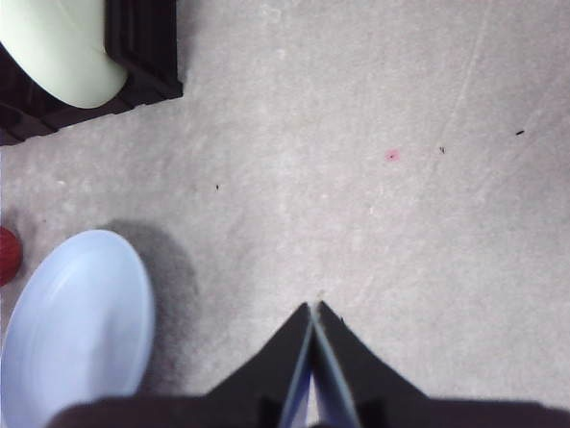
Where would you grab the apple, its right or left side, to pull it in toward the middle of the image? Right.
Say someone nudges the pale green plate seen at (58,49) straight away from the middle of the picture. Would it slide right or left? Left.
To lose sight of the apple as quickly as possible by panning, which way should the camera go, left or right? Right.
If the image were mirrored left to right before planning, on which side, right or left, would the pale green plate seen at (58,49) appear? Right.
